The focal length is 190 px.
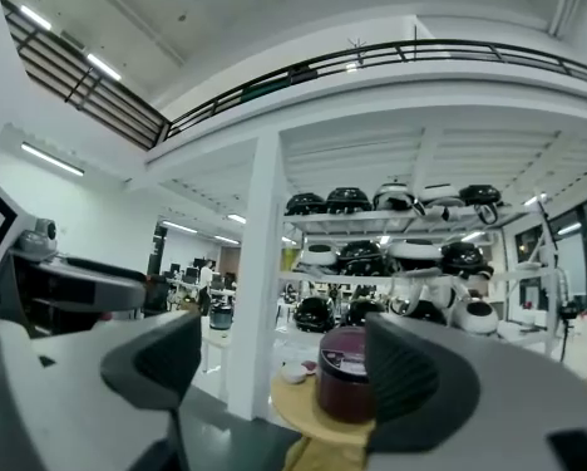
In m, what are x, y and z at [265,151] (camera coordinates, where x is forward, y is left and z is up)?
(1.531, 0.241, 0.729)

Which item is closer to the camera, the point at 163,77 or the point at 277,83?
the point at 277,83

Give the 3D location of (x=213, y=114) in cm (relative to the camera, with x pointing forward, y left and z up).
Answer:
(239.9, 120.3, 182.5)

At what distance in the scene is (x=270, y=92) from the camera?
202.0 cm

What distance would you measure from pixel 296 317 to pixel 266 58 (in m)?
4.384

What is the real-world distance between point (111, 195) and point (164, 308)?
2.611 m

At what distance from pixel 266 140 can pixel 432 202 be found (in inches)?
55.02

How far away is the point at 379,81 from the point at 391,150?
0.981m

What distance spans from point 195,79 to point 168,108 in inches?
50.37

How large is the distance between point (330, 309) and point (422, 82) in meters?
2.026

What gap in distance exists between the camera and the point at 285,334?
129.1cm

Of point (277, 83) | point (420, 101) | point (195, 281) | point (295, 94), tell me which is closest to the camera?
point (420, 101)

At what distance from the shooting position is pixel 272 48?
2.580 meters

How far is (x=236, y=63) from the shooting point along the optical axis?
9.108ft

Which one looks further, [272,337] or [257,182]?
[257,182]

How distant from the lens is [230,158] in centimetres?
196.5

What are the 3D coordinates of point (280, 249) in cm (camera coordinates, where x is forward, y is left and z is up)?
(143.5, 9.9, -10.6)

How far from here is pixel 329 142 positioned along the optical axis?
2019 millimetres

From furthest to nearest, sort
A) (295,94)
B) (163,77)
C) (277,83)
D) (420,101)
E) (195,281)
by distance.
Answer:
1. (195,281)
2. (163,77)
3. (277,83)
4. (295,94)
5. (420,101)

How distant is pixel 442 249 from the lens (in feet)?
3.545

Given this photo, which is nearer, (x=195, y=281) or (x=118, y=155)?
(x=118, y=155)

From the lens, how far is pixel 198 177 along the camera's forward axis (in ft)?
9.771

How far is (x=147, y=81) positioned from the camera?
3246 millimetres
